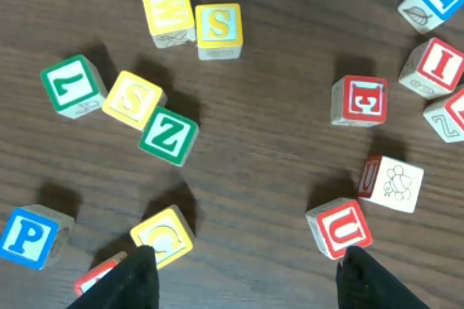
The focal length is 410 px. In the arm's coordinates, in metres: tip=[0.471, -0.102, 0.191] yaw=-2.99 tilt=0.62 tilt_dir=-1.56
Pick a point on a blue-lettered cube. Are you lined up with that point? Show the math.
Blue-lettered cube: pixel (38, 227)
Spot straight below the gripper: (216, 215)
Gap right in the image: about -0.109 m
Gap up in the image: about -0.007 m
Image right, in the arm's axes = (cos(yaw), sin(yaw)) = (cos(-2.99), sin(-2.99)) = (-0.989, -0.151)
Image up, in the arm's axes = (-sin(yaw), cos(yaw)) = (0.151, -0.989)
Move = gap right * image right + gap up * image up = -0.109 * (-0.989, -0.151) + (-0.007) * (0.151, -0.989) = (0.107, 0.023) m
New position = tip + move = (0.471, -0.102) + (0.107, 0.023) = (0.578, -0.079) m
Length of the move = sqrt(0.107^2 + 0.023^2) = 0.109 m
Lined up (within 0.02 m)? 0.109 >= 0.02, so no
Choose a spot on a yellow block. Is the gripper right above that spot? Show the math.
Yellow block: pixel (162, 232)
Spot straight below the gripper: (216, 215)
Gap right in the image: about -0.035 m
Gap up in the image: about -0.009 m
Image right, in the arm's axes = (cos(yaw), sin(yaw)) = (cos(-2.99), sin(-2.99)) = (-0.989, -0.151)
Image up, in the arm's axes = (-sin(yaw), cos(yaw)) = (0.151, -0.989)
Move = gap right * image right + gap up * image up = -0.035 * (-0.989, -0.151) + (-0.009) * (0.151, -0.989) = (0.033, 0.014) m
New position = tip + move = (0.471, -0.102) + (0.033, 0.014) = (0.504, -0.088) m
Length of the move = sqrt(0.033^2 + 0.014^2) = 0.036 m
Lined up (within 0.02 m)? 0.036 >= 0.02, so no
